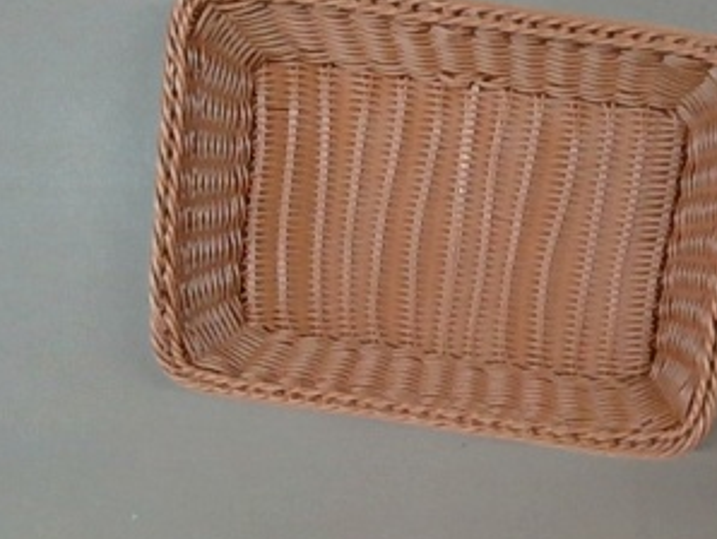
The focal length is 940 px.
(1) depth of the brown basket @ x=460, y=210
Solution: In camera coordinates, the brown basket @ x=460, y=210 has a depth of 607 mm.
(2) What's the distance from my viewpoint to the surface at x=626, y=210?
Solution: The surface at x=626, y=210 appears at a camera distance of 583 mm.
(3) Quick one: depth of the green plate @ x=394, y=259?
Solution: I don't see the green plate anywhere in the frame.
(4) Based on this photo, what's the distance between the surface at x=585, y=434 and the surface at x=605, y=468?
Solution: As the crow flies, the surface at x=585, y=434 to the surface at x=605, y=468 is 70 mm.
